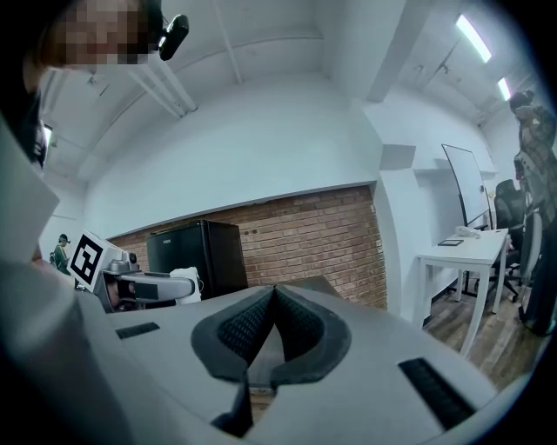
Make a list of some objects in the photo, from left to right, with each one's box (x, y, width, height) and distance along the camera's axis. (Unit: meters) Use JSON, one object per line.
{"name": "black mini fridge", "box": [147, 220, 101, 80], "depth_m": 0.539}
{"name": "white crumpled object", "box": [170, 267, 31, 38], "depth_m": 0.165}

